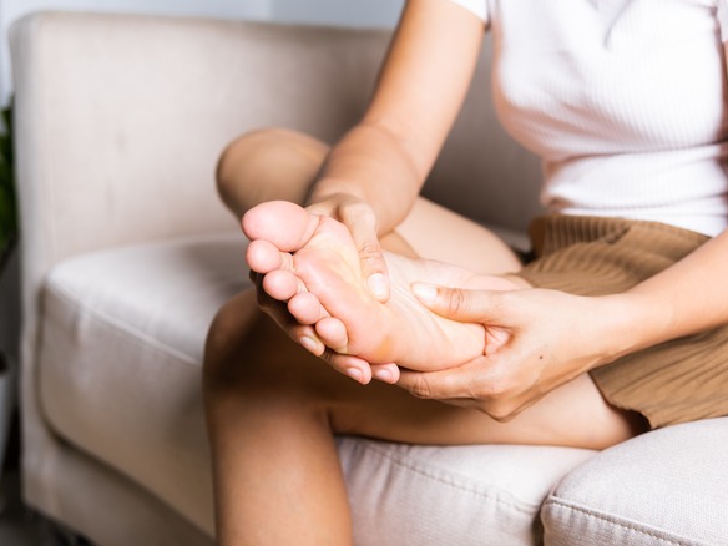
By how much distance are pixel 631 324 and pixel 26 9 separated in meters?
1.68

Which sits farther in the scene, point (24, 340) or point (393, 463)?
point (24, 340)

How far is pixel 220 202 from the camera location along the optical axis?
166 centimetres

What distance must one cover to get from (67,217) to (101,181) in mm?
72

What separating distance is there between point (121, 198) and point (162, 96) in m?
0.16

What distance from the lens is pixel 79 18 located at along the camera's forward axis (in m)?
1.52

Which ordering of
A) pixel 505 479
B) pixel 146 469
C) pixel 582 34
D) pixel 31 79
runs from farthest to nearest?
pixel 31 79 → pixel 146 469 → pixel 582 34 → pixel 505 479

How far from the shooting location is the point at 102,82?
155 centimetres

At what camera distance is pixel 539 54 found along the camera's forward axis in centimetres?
106

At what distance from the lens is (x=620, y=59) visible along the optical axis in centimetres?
99

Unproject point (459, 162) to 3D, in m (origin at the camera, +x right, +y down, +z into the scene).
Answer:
(0.15, -0.17, 1.75)

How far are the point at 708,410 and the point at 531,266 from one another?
209 mm

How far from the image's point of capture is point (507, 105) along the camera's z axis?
1.09 metres

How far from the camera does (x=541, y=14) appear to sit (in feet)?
3.46

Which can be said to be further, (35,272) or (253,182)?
(35,272)

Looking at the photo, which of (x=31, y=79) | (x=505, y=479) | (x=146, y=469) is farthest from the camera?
(x=31, y=79)

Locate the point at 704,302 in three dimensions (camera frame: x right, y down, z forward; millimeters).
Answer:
(238, 20, 798)

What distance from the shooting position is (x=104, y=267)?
141cm

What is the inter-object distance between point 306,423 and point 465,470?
13 centimetres

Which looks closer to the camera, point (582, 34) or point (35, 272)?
point (582, 34)

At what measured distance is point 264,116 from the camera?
1716 mm

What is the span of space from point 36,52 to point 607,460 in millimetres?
1007

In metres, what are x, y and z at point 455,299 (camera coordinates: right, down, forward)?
(0.05, 0.02, 0.67)
